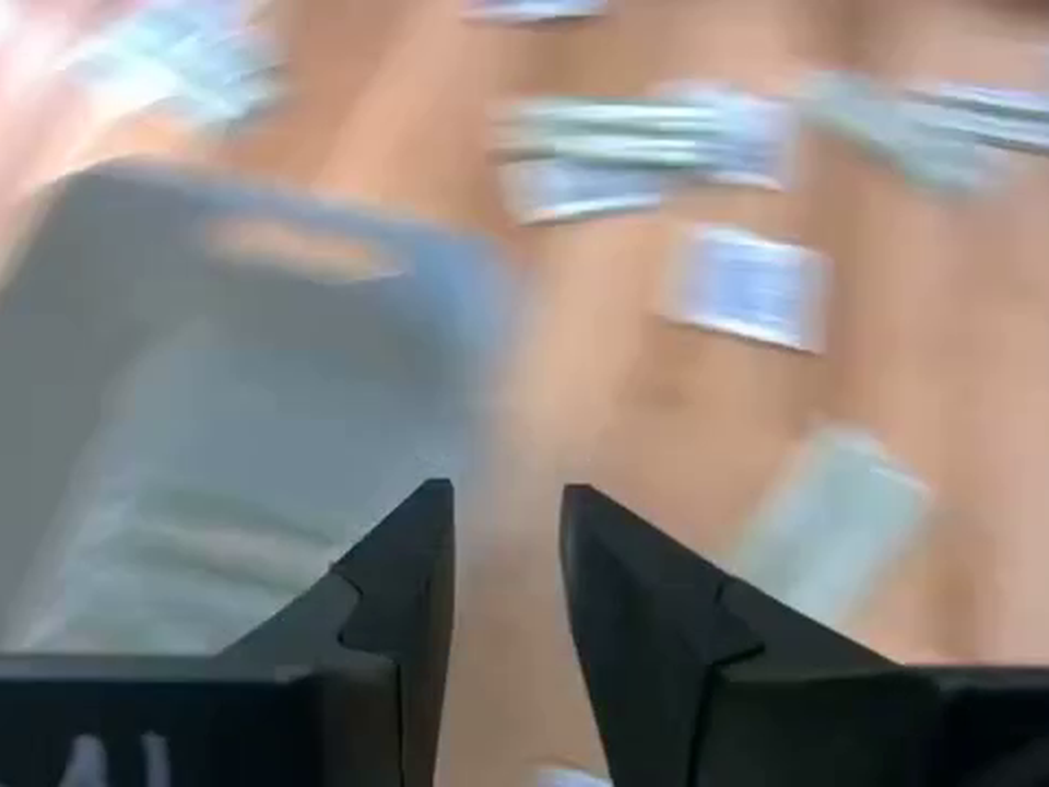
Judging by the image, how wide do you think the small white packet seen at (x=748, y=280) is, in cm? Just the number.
6.0
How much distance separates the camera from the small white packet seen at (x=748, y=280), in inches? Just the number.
11.4
